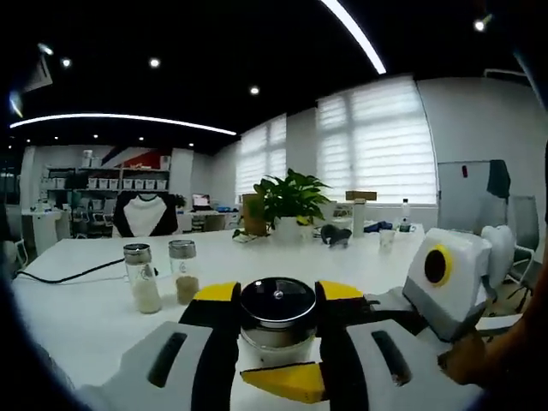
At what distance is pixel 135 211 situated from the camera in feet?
2.869

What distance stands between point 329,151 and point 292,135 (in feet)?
2.699

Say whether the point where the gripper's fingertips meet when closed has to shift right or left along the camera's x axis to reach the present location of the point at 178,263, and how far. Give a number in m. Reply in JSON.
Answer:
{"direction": "left", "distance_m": 0.179}

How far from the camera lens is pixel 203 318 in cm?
6.3

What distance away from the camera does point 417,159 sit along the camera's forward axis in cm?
163.6

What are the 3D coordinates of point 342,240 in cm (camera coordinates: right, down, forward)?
(27.1, 15.6, 73.4)

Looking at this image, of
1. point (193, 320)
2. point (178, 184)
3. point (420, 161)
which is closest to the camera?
point (193, 320)

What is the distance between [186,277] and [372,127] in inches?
99.56

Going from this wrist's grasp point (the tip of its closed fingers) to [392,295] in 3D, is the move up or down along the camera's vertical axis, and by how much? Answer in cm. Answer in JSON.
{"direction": "down", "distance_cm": 2.8}

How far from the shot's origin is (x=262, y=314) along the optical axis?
0.081 m

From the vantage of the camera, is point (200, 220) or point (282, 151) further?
point (200, 220)

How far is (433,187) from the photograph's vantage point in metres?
1.503

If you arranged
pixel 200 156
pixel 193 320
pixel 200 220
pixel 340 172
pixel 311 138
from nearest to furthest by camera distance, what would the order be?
pixel 193 320, pixel 340 172, pixel 311 138, pixel 200 220, pixel 200 156

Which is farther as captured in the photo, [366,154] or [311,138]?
[311,138]

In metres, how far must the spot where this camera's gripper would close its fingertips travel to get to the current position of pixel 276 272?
0.386

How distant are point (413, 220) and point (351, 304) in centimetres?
216.4

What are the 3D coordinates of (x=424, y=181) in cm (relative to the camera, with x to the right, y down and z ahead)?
(167.4, -25.4, 159.0)

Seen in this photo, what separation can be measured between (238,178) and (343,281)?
4.111 meters

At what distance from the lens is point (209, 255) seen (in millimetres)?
616

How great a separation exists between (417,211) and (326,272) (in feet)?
5.961

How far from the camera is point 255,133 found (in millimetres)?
3822

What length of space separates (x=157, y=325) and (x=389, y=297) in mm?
322

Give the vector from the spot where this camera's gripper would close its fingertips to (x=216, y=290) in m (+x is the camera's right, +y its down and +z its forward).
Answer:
(-0.034, -0.001, -0.035)

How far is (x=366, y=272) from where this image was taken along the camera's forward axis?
1.453 feet

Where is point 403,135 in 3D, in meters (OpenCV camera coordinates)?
(1.531, -0.843, 1.732)

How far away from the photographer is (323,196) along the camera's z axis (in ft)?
2.794

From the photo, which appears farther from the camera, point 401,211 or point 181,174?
point 181,174
